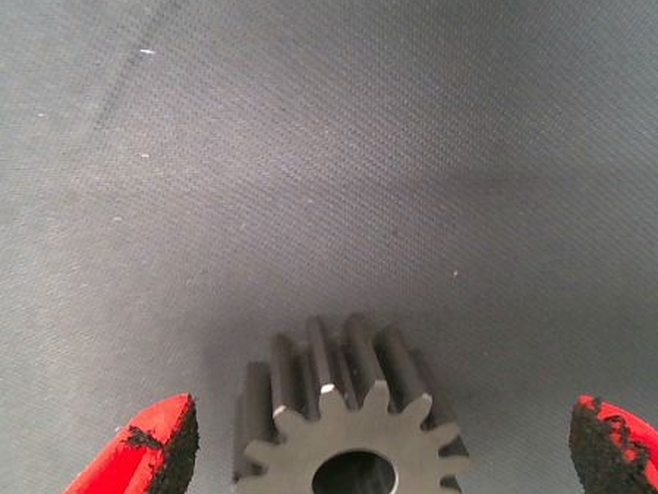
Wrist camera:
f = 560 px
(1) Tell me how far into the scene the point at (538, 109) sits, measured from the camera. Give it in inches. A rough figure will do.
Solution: 4
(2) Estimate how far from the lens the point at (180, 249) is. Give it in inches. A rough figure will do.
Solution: 4
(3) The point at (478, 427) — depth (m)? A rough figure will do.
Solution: 0.13
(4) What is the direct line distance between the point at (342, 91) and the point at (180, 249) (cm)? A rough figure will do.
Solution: 4
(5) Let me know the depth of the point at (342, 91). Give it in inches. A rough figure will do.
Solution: 4
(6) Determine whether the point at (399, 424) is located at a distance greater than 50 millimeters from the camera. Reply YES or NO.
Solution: YES
